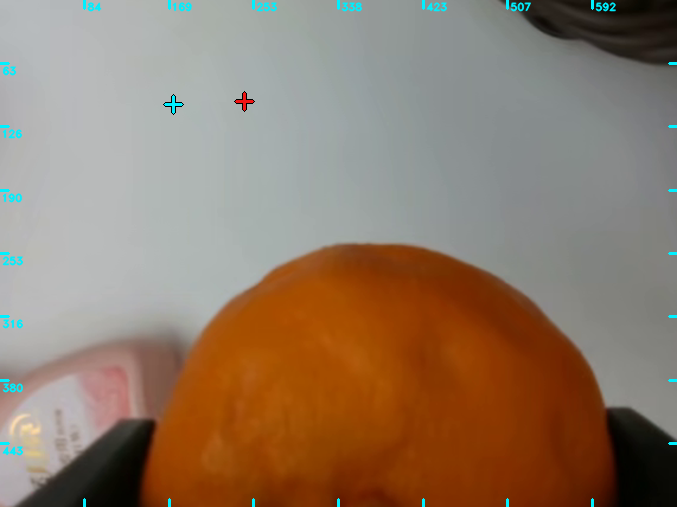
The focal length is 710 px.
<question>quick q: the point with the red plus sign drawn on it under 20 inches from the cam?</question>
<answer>Yep.</answer>
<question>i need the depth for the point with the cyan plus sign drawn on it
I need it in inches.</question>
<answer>10.1 inches.</answer>
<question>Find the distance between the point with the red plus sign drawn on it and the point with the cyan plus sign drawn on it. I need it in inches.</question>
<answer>1.0 inches.</answer>
